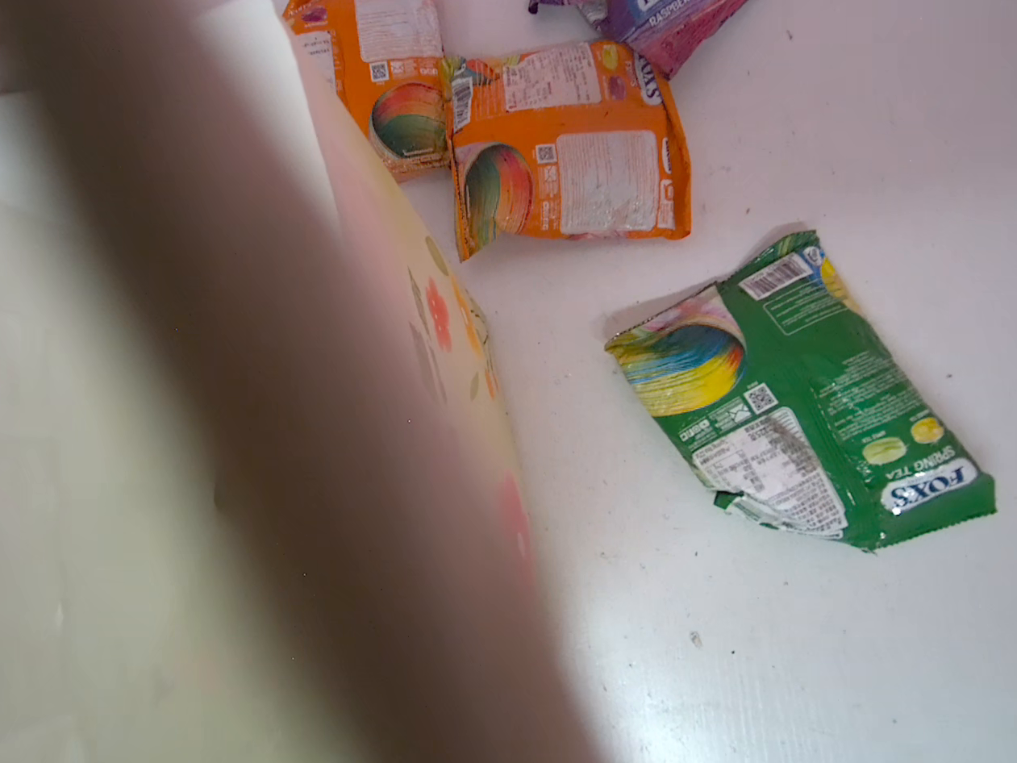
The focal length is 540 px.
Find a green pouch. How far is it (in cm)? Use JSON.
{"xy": [788, 407], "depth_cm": 28.2}
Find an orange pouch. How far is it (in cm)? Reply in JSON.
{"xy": [562, 118], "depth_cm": 33.4}
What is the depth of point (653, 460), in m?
0.328
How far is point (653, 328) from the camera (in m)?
0.323
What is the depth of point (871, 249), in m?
0.316
